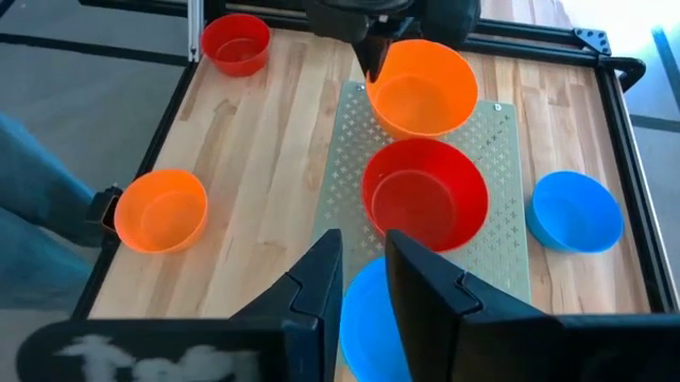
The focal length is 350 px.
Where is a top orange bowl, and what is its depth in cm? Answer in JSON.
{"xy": [423, 93], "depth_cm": 41.2}
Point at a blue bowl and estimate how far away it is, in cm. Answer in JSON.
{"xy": [575, 216], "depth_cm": 50.5}
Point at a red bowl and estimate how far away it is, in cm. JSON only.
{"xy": [423, 186], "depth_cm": 36.5}
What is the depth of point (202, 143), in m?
0.550
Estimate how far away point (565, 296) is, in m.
0.461
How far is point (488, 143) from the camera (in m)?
0.402
